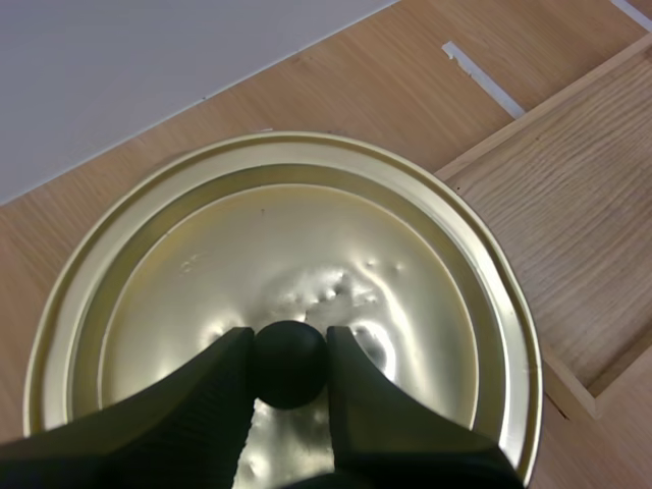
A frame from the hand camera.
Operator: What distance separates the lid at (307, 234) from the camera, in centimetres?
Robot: 15.7
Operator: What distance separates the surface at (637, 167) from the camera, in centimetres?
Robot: 27.7
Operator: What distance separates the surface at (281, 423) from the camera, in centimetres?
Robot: 13.5
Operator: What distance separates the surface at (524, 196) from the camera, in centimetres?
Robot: 26.5
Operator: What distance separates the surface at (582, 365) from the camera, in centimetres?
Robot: 22.8
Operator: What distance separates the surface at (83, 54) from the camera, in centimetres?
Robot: 29.6
